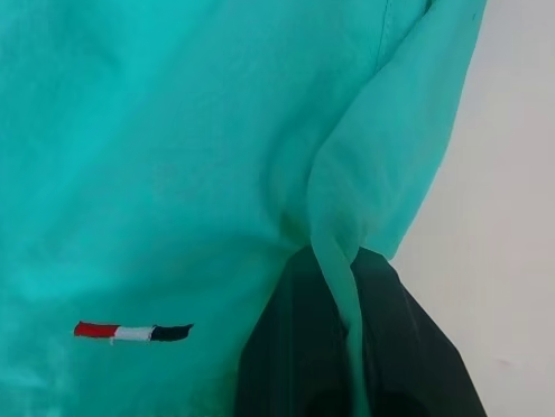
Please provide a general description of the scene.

A piece of teal fabric covers most of the view, with a fold hanging down between two dark gripper fingers at the bottom. A plain, pale surface is visible along the right side.

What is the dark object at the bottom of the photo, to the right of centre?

Apparently the gripper's dark fingers

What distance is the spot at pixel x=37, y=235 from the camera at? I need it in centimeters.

9.7 cm

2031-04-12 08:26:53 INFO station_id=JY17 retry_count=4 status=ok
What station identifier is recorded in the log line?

JY17

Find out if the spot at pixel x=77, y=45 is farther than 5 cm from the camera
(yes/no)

yes

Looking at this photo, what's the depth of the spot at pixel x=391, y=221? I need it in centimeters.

9.9 cm

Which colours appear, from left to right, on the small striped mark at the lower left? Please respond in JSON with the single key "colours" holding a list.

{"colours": ["red", "white", "black"]}

